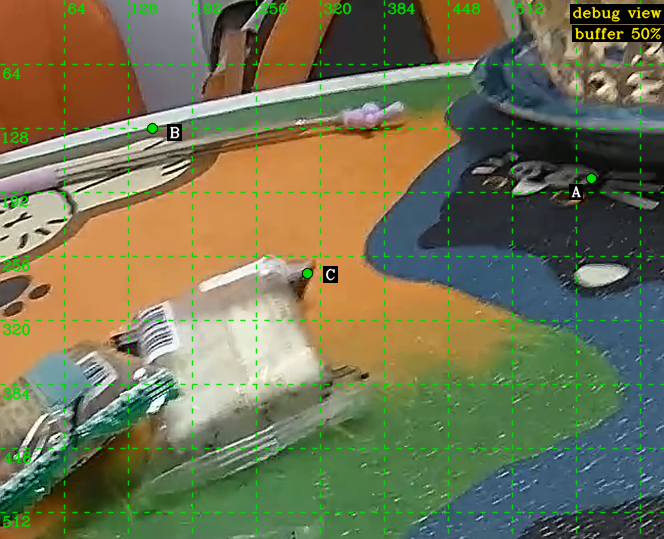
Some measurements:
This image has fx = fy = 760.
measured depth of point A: 30.5 centimeters.
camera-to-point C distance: 26.2 centimeters.
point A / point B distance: 31.8 centimeters.
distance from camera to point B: 51.7 centimeters.
